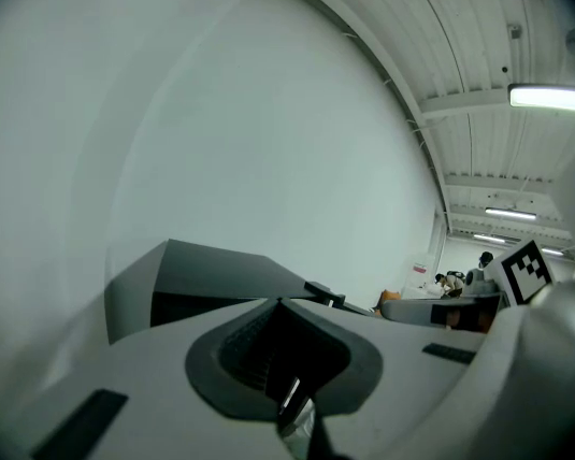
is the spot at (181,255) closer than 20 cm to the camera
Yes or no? No
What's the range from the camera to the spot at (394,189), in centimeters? 129.9 cm
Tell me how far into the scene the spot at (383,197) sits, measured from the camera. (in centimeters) 117.9 cm
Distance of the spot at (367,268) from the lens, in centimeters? 120.7 cm
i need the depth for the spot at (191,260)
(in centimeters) 34.4 cm
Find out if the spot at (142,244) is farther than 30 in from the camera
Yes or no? No
